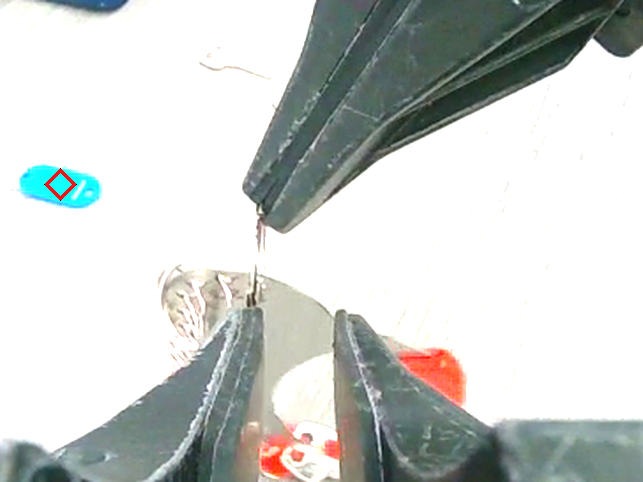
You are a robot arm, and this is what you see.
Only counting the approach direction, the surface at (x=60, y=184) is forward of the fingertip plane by 188 millimetres.
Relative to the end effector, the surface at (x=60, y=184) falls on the left.
